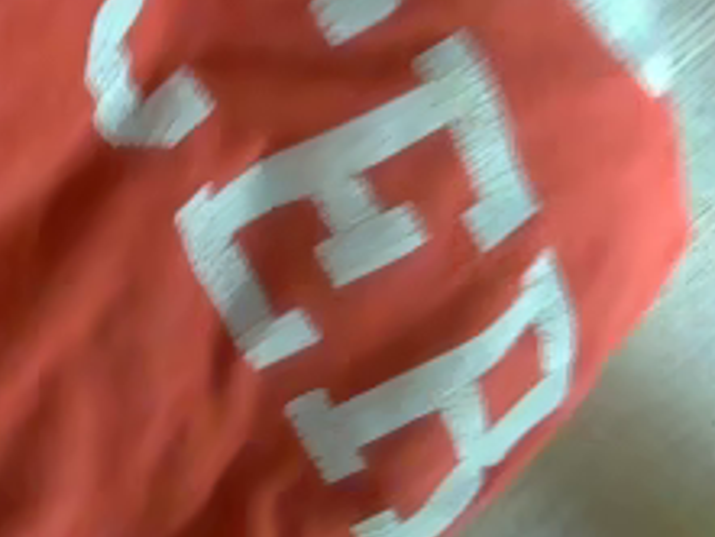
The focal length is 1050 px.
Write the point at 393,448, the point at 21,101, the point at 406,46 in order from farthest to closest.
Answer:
the point at 393,448 > the point at 406,46 > the point at 21,101

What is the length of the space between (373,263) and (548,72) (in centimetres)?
3.7

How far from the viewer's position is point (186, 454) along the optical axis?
6.05 inches

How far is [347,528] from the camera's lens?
0.17 metres

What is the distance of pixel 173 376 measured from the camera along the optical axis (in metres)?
0.15

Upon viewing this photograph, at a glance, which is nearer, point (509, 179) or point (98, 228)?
point (98, 228)

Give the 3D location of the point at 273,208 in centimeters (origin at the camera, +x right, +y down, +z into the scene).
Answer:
(-1.2, -0.8, 14.6)

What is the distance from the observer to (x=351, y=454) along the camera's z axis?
0.16 metres

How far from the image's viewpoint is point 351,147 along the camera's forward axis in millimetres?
146

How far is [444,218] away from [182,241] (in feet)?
0.13

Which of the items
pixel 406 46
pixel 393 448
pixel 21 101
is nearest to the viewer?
pixel 21 101

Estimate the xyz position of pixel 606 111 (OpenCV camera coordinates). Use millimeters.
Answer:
(37, -24, 164)

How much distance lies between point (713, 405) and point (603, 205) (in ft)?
0.47

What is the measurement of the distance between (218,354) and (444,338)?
0.116 feet

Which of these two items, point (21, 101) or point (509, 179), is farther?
point (509, 179)

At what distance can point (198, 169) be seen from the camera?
0.14 metres

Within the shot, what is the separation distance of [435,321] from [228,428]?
35mm

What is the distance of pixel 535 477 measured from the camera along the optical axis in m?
0.27

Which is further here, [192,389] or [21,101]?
[192,389]

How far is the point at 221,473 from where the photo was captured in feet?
0.52

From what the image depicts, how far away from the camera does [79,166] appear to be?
13.3cm

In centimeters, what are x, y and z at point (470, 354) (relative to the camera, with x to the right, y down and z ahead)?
(1.7, 1.3, 16.6)
